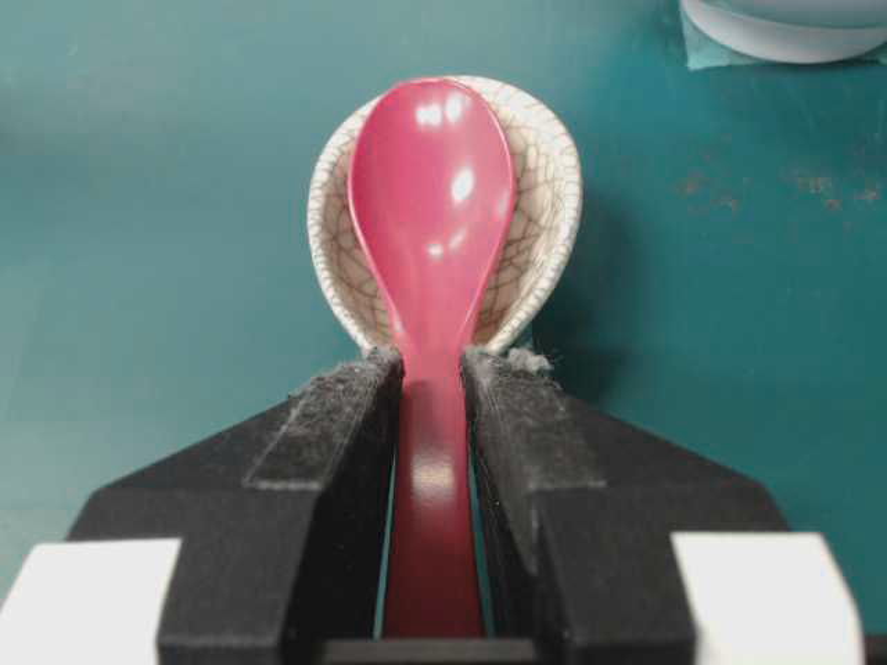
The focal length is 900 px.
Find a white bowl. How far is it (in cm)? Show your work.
Location: (771, 40)
Endpoints: (694, 24), (871, 48)
Span in the image = sqrt((871 - 694)^2 + (48 - 24)^2) = 179 px
Actual span ≈ 4.9 cm
Distance from the camera = focal length * actual span / span in the image = 900 * 4.9 / 179 = 24.6 cm
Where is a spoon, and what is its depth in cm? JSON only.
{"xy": [433, 173], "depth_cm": 20.3}
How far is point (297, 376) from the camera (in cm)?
21.2
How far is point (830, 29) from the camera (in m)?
0.238
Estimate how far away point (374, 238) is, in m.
0.195
